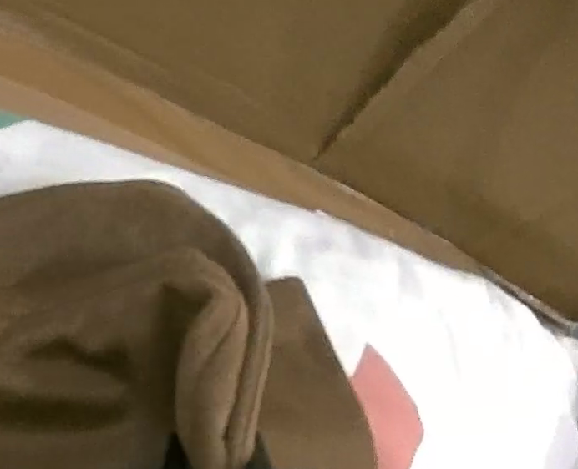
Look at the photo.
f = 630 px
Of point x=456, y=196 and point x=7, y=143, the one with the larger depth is point x=456, y=196.
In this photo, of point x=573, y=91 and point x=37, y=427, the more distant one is point x=573, y=91.
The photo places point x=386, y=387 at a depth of 26 centimeters.
